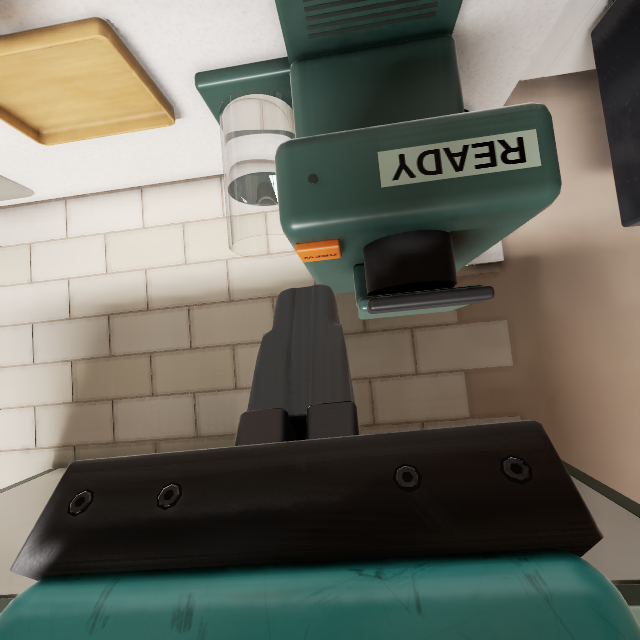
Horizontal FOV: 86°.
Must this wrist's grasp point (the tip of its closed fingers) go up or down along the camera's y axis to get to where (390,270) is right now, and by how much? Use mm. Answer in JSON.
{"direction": "up", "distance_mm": 35}

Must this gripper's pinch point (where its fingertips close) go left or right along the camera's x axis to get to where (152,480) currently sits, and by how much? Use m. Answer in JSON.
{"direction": "left", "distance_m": 0.030}

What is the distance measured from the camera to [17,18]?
1.009ft

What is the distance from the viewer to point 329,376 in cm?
8.6

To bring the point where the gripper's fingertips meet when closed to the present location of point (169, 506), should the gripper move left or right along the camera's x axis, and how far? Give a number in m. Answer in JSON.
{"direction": "left", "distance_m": 0.025}

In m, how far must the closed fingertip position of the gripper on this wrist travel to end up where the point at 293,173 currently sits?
0.121

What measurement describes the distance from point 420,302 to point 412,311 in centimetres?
6.0

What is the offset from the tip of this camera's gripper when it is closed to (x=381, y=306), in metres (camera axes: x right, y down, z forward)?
(0.037, -0.010, 0.062)

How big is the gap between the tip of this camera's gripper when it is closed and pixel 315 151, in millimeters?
130

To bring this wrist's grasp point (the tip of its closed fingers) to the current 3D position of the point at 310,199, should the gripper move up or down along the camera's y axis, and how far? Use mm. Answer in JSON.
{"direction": "up", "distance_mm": 75}

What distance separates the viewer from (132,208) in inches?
24.35

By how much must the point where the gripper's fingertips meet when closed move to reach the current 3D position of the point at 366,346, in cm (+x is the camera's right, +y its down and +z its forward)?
(7.9, 4.1, 42.7)

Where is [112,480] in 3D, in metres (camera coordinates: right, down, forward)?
(-0.041, 0.032, 0.067)

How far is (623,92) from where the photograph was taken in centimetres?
39.2

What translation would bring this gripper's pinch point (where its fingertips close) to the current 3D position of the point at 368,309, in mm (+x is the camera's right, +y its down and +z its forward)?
(31, -8, 71)

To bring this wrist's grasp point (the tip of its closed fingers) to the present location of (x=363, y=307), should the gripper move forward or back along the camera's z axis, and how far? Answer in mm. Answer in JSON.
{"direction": "forward", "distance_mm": 85}

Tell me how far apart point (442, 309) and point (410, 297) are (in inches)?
3.07

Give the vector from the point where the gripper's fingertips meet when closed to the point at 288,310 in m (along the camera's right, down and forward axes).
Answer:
(-0.008, -0.005, -0.023)

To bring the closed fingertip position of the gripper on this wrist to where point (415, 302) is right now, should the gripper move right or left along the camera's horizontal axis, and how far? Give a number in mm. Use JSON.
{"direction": "right", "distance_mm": 56}

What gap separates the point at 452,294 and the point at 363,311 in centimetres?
5.5
